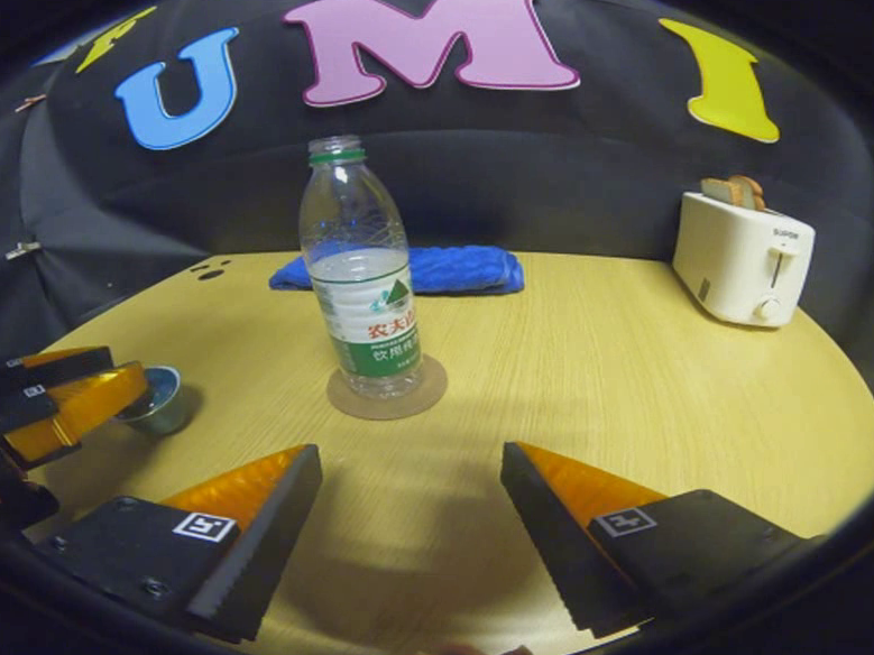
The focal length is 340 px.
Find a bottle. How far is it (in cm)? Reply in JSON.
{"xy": [352, 229], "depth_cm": 17.2}
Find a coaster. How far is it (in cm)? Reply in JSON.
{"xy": [402, 406], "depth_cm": 25.4}
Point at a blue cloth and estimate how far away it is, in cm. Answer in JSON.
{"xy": [477, 268], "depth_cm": 41.2}
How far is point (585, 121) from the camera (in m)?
0.334
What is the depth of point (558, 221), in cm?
50.0
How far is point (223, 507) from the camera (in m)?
0.085
